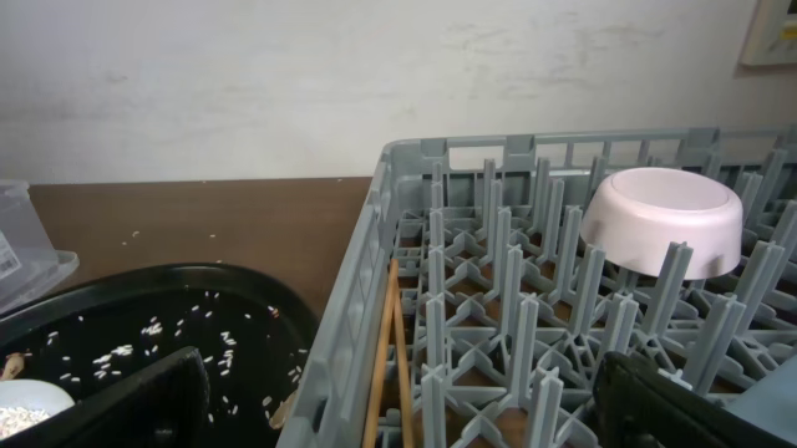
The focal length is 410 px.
(1) Fingertips to the shallow black tray at column 120, row 300: how far? In centimetres, please.
Solution: 41.5 cm
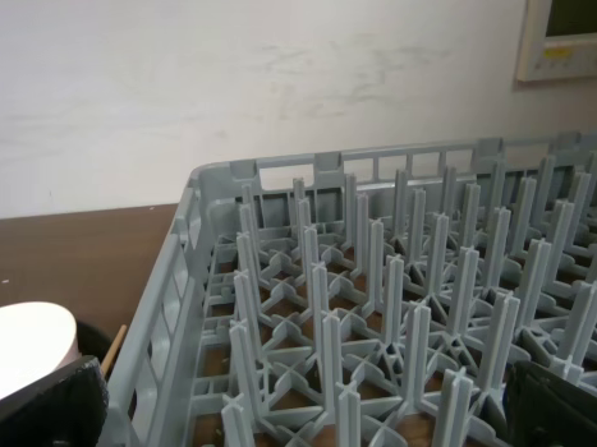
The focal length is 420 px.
(2) Fingertips to the white-pink bowl at column 5, row 346: how far? In centimetres, please.
Solution: 34.4 cm
